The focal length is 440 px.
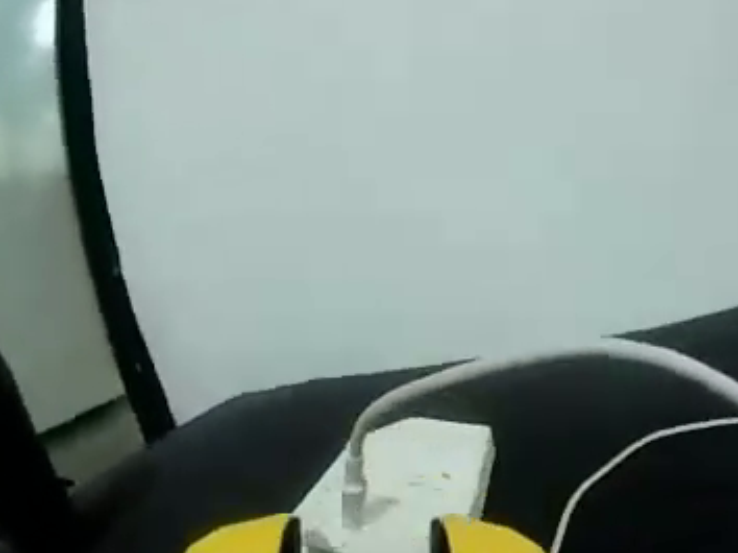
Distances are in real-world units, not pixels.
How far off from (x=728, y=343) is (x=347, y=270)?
1.430 ft

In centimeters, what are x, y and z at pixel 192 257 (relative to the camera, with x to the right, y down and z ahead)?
(-27.2, -3.2, 64.5)

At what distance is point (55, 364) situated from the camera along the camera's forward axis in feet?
1.991

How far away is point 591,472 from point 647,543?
0.072 metres

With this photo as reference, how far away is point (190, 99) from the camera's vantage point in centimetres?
60.1

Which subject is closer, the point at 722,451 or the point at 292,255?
the point at 722,451

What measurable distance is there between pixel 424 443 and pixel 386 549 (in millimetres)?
147

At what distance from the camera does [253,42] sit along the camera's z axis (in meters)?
0.545

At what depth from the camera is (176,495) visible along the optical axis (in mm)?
326

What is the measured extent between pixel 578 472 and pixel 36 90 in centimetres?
99.0

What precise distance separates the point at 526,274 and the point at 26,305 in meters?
0.759

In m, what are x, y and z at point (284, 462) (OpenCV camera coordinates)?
(-0.074, 0.160, 0.353)

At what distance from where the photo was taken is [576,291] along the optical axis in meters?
0.446

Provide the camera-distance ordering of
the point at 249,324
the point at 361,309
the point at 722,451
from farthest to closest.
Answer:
1. the point at 249,324
2. the point at 361,309
3. the point at 722,451

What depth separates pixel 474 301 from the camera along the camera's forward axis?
0.494m

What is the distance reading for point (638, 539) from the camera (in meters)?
0.147

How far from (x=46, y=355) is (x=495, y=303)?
0.708 m

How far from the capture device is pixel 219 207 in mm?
609

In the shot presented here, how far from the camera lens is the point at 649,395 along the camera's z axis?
0.272m

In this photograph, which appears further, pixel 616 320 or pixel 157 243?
pixel 157 243

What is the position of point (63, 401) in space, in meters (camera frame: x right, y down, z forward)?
(-0.531, 0.204, 0.608)

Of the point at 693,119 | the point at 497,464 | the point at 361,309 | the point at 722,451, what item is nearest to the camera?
the point at 722,451

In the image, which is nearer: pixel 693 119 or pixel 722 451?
pixel 722 451
